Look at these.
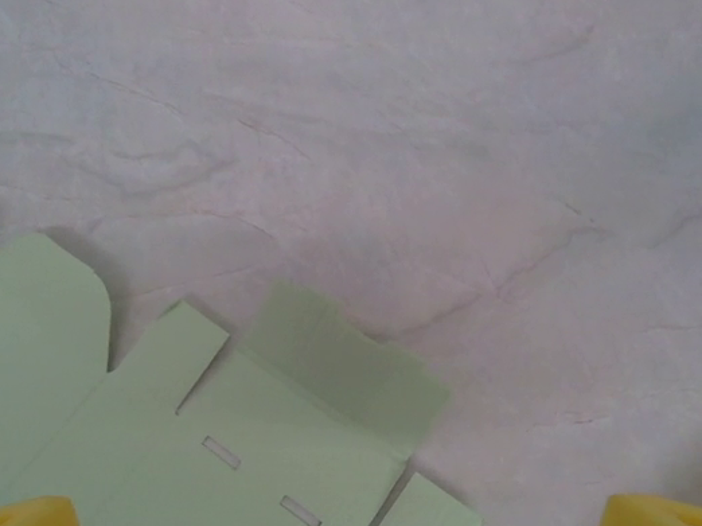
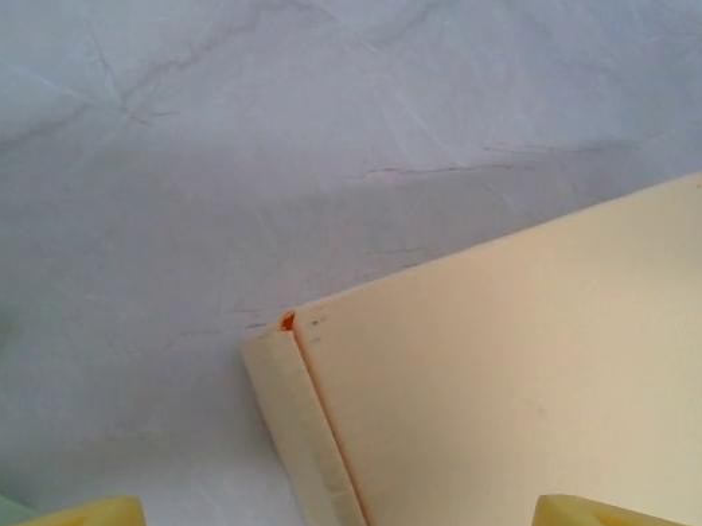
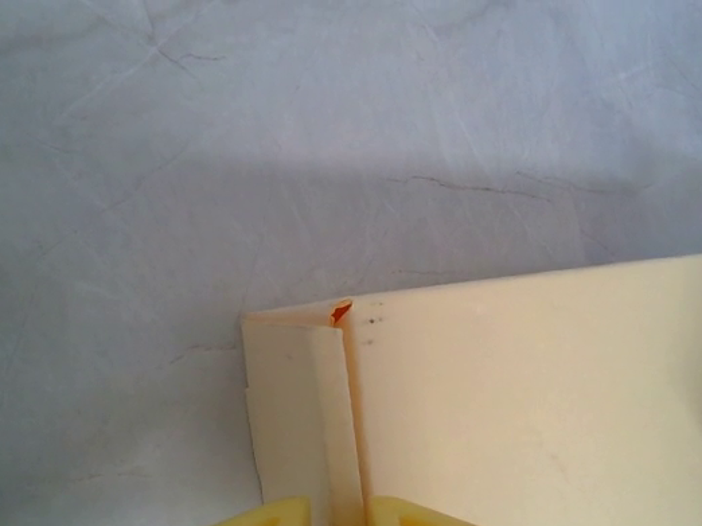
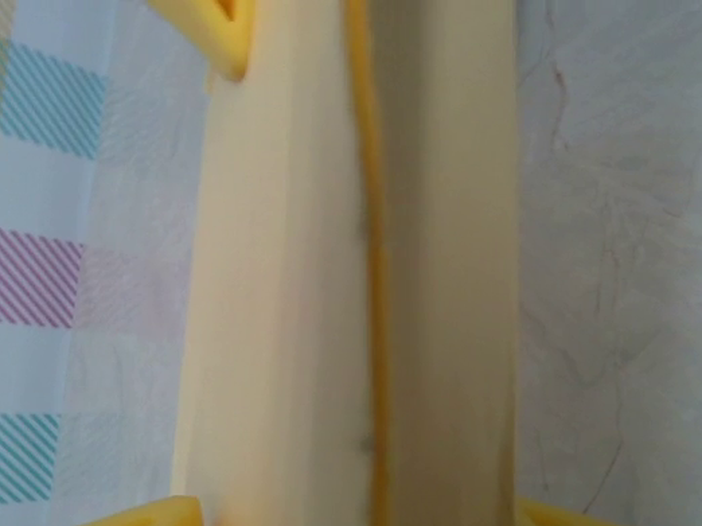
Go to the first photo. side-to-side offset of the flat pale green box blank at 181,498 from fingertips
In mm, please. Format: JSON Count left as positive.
{"left_mm": 69}
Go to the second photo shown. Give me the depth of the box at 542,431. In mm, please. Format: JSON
{"estimate_mm": 128}
